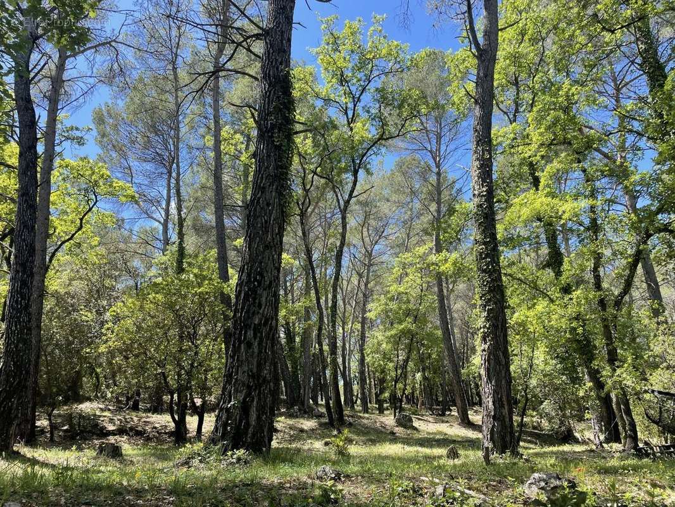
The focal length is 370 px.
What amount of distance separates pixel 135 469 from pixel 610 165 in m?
9.87

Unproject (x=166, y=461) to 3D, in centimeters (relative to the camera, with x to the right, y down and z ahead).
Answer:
(-276, 336, 598)

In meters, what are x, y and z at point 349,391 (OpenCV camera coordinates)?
(0.79, 9.36, 25.00)

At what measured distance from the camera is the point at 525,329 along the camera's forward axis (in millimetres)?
9016

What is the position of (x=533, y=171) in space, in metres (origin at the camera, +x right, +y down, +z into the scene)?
(6.05, -2.53, 11.41)

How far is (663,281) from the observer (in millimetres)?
8984

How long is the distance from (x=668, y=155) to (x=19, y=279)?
11181mm

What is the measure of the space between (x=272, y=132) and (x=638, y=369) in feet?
28.3

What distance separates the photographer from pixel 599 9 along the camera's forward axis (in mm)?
8188

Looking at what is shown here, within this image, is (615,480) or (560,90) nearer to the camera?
(615,480)

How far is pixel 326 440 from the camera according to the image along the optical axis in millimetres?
10180

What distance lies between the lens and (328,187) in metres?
16.1

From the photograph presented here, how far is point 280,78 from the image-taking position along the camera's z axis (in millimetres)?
5387

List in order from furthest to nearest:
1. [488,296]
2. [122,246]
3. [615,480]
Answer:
[122,246] → [488,296] → [615,480]

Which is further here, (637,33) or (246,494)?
(637,33)

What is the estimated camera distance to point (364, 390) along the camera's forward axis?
2466 centimetres

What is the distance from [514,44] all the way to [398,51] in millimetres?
3631

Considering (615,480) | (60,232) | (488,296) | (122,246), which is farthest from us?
(122,246)

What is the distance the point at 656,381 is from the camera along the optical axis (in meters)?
7.46

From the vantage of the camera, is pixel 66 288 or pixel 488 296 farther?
pixel 66 288

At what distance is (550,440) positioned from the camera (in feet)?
47.1

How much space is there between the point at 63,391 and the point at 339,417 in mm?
8731

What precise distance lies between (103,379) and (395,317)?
12442 mm
